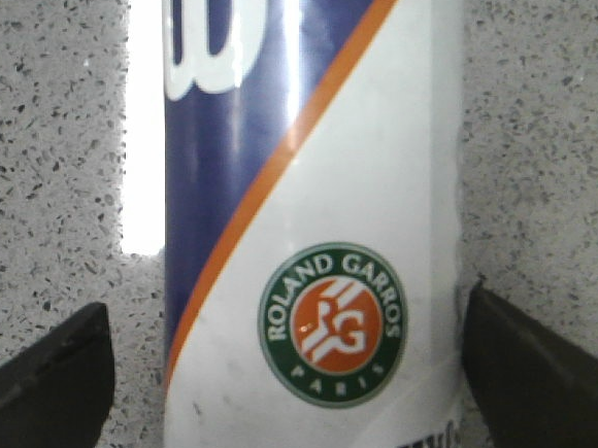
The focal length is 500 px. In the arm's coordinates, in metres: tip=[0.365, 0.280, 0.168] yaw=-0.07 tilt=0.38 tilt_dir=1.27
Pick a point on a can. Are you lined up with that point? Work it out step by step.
Can: pixel (313, 70)
Going straight down, the gripper lands at: (289, 333)
Error right in the picture ≈ 0.001 m
Error up in the picture ≈ 0.051 m
Picture right, in the arm's axes = (cos(yaw), sin(yaw)) = (cos(-0.07), sin(-0.07)) = (0.998, -0.070)
Picture up, in the arm's axes = (-sin(yaw), cos(yaw)) = (0.070, 0.998)
Move = error right * picture right + error up * picture up = 0.001 * (0.998, -0.070) + 0.051 * (0.070, 0.998) = (0.005, 0.051) m
New position = tip + move = (0.365, 0.280) + (0.005, 0.051) = (0.370, 0.331) m
Distance to move = sqrt(0.005^2 + 0.051^2) = 0.051 m
Lined up (within 0.02 m)? 0.051 >= 0.02, so no
